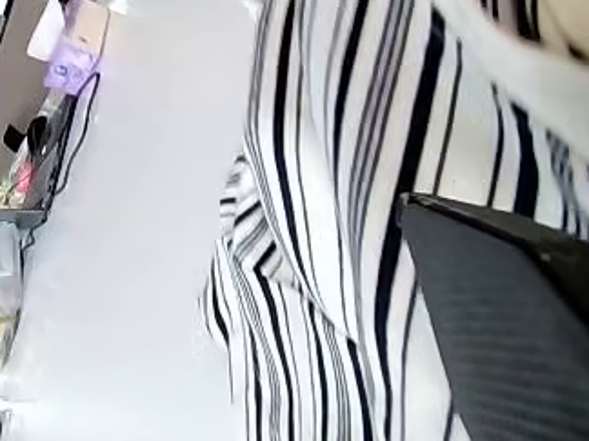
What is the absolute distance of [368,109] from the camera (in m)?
0.179

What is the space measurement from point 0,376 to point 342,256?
823mm

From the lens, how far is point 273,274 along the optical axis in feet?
0.700

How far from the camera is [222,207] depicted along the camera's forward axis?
0.900 ft

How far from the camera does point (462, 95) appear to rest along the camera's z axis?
0.160 meters

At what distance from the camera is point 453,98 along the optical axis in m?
0.162

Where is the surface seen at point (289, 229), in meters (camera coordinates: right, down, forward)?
(-0.002, 0.003, 0.204)

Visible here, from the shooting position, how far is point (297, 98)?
209 millimetres

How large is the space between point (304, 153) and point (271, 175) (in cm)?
1.9

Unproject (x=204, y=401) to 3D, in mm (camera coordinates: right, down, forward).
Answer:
(-40, 81, 247)

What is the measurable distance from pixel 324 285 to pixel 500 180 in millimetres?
63

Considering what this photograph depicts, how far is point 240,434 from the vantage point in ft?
0.704

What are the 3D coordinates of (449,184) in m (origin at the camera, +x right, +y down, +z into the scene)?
(0.040, -0.010, 0.156)

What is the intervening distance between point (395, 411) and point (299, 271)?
2.33 inches

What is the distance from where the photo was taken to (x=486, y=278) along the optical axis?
78 millimetres

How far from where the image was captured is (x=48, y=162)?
2.975 feet
